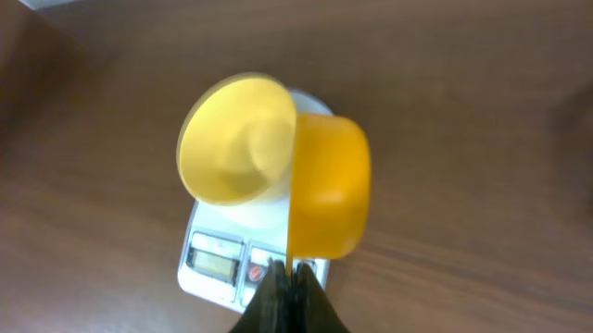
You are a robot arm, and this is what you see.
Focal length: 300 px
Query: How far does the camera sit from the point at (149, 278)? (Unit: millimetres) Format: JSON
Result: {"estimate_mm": 346}
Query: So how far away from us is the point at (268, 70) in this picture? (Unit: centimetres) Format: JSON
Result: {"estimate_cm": 38.4}
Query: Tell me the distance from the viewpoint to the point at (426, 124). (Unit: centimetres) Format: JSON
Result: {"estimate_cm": 28.4}
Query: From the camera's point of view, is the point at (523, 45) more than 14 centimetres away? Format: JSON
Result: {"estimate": true}
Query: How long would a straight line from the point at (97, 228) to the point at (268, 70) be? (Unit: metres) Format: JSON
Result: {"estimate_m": 0.314}
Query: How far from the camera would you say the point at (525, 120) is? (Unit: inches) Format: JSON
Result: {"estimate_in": 10.0}
